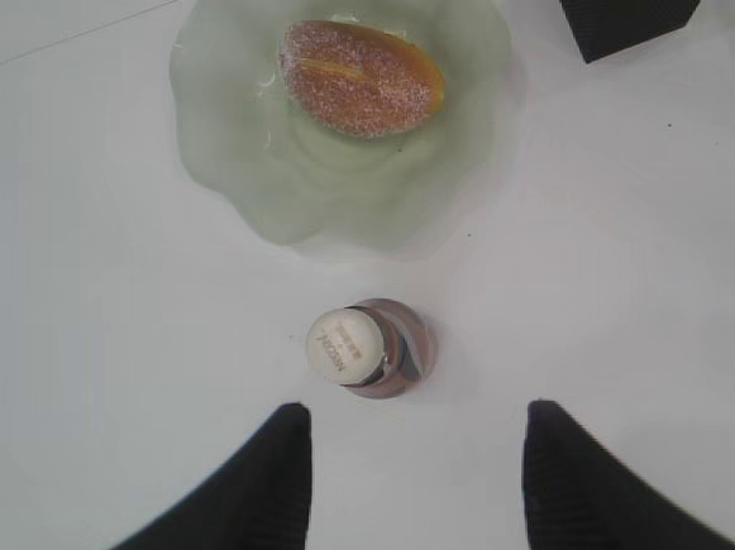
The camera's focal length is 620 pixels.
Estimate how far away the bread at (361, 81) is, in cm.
40.8
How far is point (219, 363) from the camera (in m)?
0.437
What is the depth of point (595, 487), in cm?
8.7
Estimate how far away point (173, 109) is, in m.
0.464
